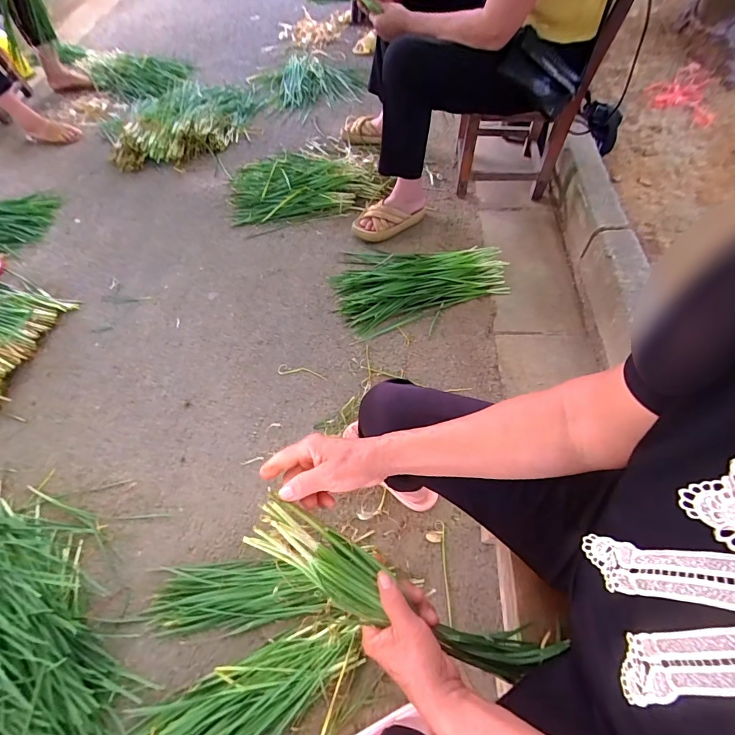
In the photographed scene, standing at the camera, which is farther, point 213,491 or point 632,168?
point 632,168

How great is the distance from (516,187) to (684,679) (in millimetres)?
1403

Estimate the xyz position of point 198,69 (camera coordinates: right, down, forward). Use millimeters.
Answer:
(-895, -1581, 2096)

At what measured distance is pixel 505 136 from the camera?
4.960 feet

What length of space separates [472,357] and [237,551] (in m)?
0.69

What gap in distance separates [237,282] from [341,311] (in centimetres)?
33.9

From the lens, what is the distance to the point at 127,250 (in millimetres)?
1248

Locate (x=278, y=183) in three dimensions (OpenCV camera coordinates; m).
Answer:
(-0.305, -0.630, 1.351)

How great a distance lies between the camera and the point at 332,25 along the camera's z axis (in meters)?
2.25

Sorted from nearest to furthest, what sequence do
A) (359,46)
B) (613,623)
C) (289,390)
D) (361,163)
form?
(613,623), (289,390), (361,163), (359,46)

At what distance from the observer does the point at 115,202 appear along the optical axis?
4.519 ft

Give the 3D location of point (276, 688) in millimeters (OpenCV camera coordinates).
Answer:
(-151, 534, 657)

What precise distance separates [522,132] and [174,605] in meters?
1.81

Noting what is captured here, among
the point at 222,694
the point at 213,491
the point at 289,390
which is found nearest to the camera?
the point at 222,694

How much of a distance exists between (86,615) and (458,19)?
5.324 feet

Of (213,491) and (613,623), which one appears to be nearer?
(613,623)

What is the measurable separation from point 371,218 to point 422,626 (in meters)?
1.10

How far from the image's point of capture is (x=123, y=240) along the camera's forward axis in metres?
1.27

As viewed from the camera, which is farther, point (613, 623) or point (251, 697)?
point (251, 697)

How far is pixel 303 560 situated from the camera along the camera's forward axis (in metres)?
0.37

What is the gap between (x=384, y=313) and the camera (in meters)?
1.07

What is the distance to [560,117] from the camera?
1158 mm

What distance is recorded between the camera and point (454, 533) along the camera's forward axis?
2.617 feet
